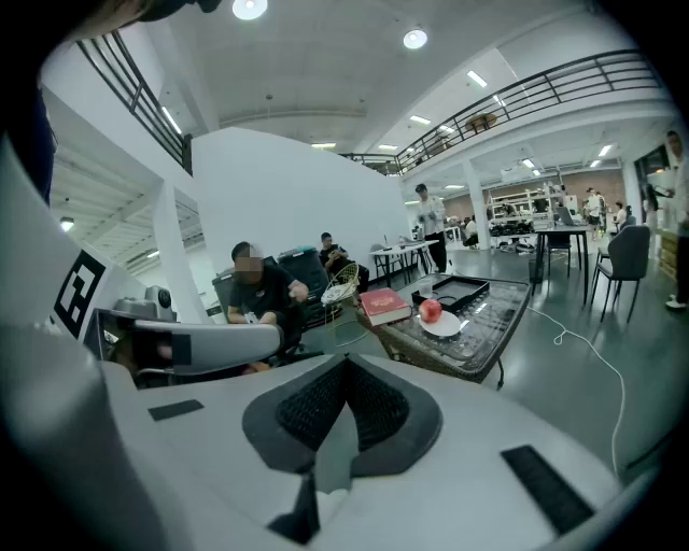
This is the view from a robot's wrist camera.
As seen in the photo, which lies farther from the camera: the spot at pixel 202,286 or the spot at pixel 290,152?

The spot at pixel 202,286.

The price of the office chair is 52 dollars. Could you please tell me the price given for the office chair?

The price given for the office chair is 52 dollars.

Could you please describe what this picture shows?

This is a wide-angle view of a large indoor workspace with an upper railing, several people, desks and chairs, and a low table in front holding a red book, a black tray and a round red fruit on a white plate.

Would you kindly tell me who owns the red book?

Sorry, the photo can't show that.

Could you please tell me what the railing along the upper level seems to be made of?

It looks like dark metal.

What distance separates the tray at 462,290 from the camera (cm)? No need to be exact.

67 cm.

